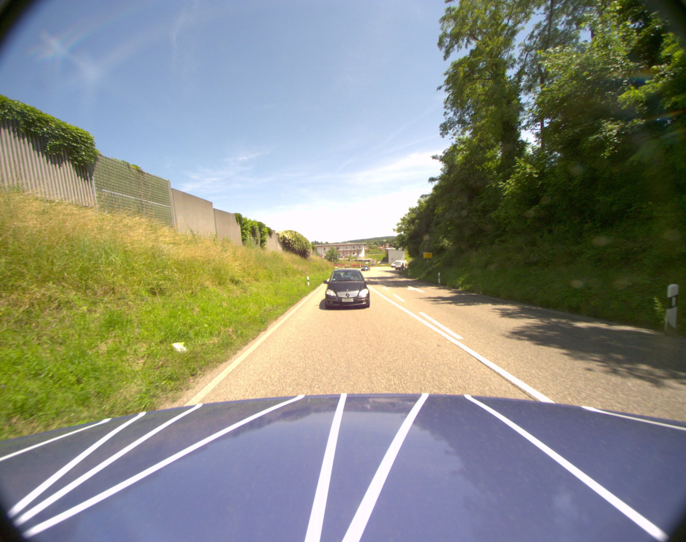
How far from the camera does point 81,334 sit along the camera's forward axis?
3711 mm

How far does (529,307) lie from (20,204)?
1590 centimetres

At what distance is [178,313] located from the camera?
5.91m

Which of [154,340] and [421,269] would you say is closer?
[154,340]

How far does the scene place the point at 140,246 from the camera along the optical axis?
6.79 m

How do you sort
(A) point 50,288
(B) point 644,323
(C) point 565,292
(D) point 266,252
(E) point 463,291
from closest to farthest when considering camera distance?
(A) point 50,288
(B) point 644,323
(C) point 565,292
(E) point 463,291
(D) point 266,252

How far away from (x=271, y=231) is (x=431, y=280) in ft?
70.9

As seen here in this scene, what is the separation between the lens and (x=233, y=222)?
23.9 m

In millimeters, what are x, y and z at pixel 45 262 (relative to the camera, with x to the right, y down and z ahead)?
(-5108, -184, 4118)

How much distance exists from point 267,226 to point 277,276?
1496cm

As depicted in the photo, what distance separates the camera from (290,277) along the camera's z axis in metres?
23.1

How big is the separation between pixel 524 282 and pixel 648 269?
4345 millimetres

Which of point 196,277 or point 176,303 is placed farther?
point 196,277

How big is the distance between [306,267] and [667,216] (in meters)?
29.2

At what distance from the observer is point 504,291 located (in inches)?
465

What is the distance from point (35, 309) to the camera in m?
3.66

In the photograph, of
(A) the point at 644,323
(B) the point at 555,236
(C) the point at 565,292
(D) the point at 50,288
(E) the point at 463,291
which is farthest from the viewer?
(E) the point at 463,291

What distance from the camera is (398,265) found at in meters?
67.8

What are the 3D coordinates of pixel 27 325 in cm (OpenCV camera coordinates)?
(-450, 73, 342)

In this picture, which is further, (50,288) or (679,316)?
(679,316)

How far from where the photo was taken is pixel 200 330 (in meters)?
5.55

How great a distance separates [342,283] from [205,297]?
17.2 feet

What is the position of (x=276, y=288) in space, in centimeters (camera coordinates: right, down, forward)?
(-420, 94, 1504)
